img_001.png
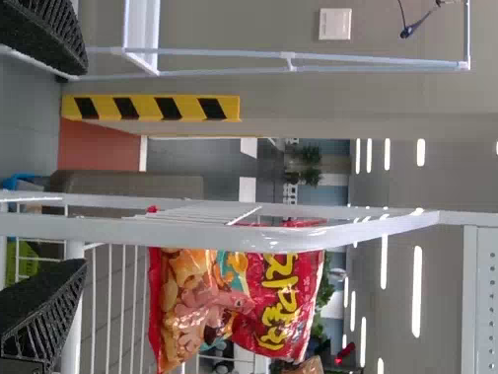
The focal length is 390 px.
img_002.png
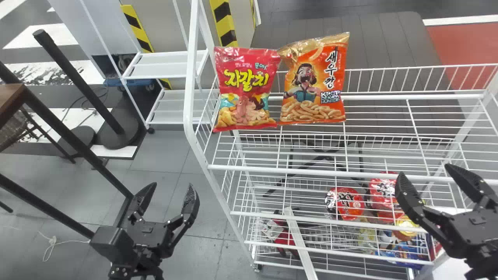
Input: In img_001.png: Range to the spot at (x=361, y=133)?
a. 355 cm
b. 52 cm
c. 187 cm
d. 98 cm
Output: c. 187 cm
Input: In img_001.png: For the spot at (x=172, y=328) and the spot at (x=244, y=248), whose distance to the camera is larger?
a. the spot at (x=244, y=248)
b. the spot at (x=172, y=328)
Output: b. the spot at (x=172, y=328)
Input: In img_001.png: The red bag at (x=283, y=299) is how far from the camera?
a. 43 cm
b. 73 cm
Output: a. 43 cm
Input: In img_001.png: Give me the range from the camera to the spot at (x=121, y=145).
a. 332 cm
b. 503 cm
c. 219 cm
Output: c. 219 cm
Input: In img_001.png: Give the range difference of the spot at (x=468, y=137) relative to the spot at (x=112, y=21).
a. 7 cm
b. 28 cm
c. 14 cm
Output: b. 28 cm
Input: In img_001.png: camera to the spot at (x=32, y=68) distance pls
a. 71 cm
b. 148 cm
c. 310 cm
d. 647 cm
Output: b. 148 cm
